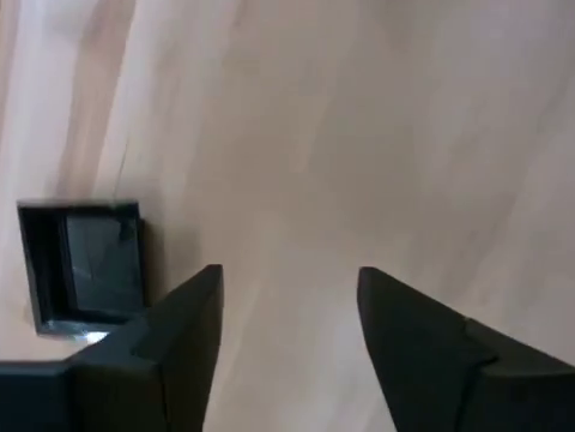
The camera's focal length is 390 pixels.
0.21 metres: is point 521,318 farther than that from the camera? No.
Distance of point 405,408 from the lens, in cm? 8.1 centimetres.
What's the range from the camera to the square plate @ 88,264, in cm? 17.8 centimetres.
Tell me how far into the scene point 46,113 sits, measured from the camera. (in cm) 17.7 centimetres.
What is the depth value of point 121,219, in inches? 6.7 inches.
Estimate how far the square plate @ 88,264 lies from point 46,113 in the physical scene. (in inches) 2.9 inches.
